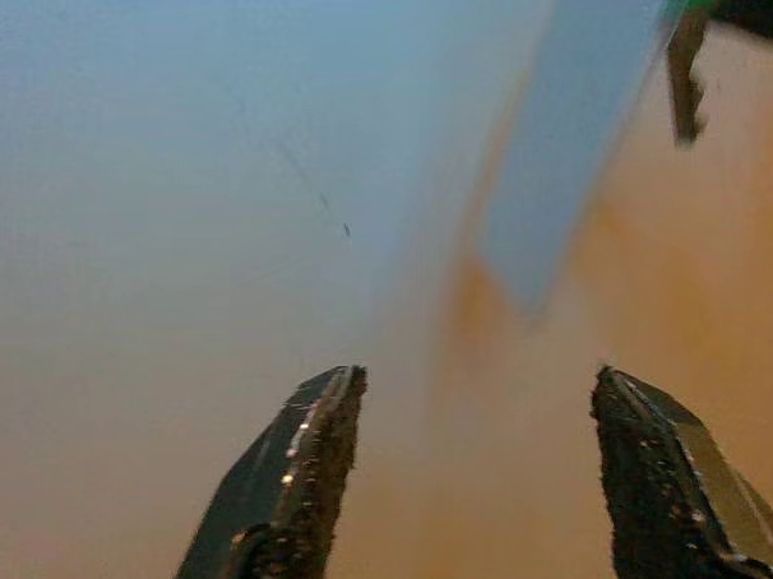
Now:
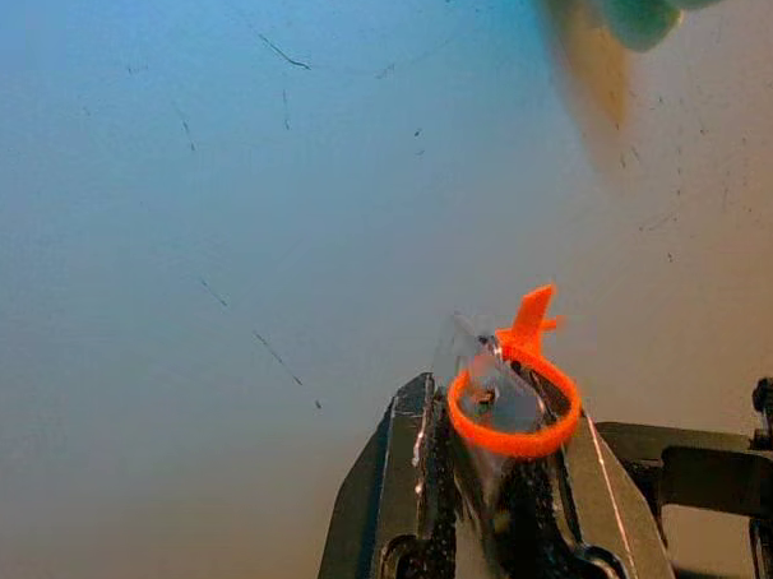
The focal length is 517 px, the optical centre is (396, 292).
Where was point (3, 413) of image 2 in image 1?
[44, 219]
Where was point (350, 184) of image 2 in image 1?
out of view
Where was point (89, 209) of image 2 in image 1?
out of view
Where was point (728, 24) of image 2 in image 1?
out of view
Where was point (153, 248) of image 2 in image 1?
[177, 38]
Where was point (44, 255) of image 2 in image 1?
[62, 40]
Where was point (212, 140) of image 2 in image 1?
out of view
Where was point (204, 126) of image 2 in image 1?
out of view
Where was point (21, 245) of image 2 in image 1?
[36, 26]
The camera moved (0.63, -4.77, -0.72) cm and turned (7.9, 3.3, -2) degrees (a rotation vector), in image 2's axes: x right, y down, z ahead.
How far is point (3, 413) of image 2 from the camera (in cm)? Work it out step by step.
Same point in image 1: (44, 219)
Lens distortion: small
Corrected for the turn = (44, 219) rotated by (-7.9, -3.3, 2) degrees = (5, 276)
Parallax in y = 276 - 413 = -137 px
Pixels from centre = 276 - 292 = -16 px
Depth = (focal length * move down - pixels from centre * move ahead) / parallax = (517 * (-4.77) - (-16) * (-0.72)) / (-137) = (-2466.09 - 11.52) / (-137) = -2477.61 / (-137) = 18.1 cm
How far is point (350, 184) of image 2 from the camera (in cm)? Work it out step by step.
Same point in image 1: out of view, so can't triangulate
Depth by eye ≈ 21.2 cm
